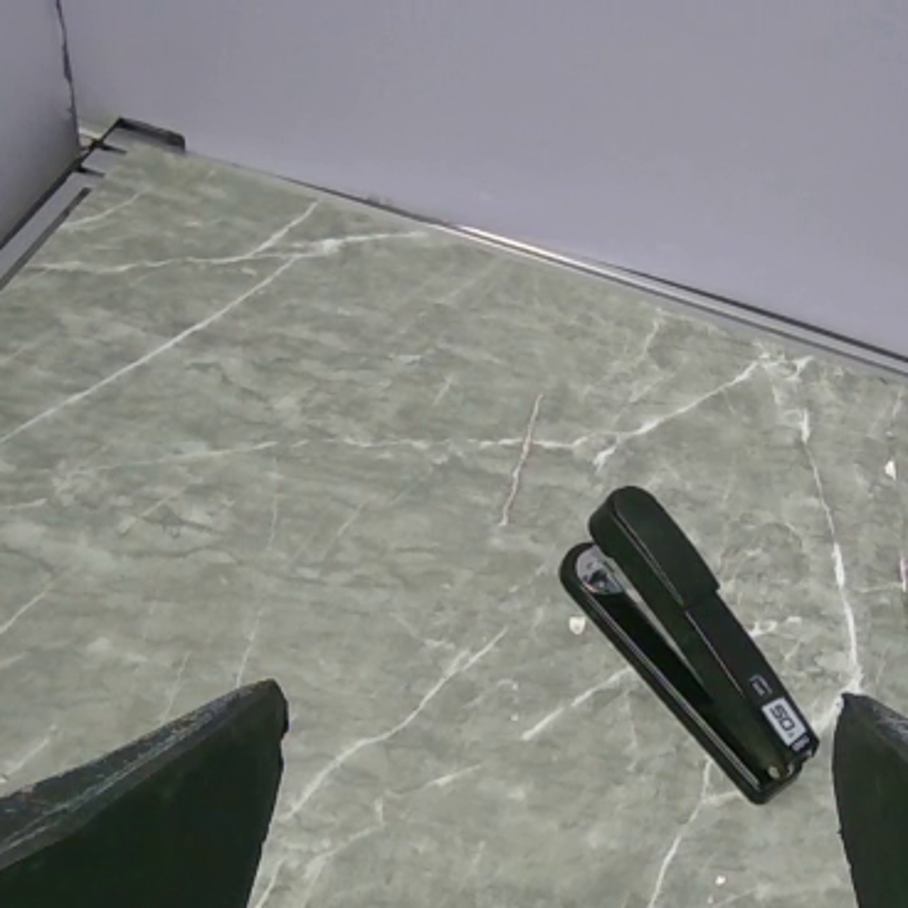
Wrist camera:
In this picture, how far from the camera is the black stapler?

43.5 centimeters

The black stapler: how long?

14.4 centimeters

